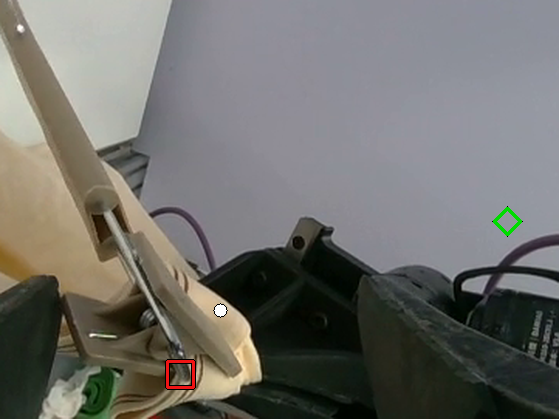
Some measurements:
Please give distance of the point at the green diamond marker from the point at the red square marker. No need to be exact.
69cm
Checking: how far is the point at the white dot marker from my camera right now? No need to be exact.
18cm
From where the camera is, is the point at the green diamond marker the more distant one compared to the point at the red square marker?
yep
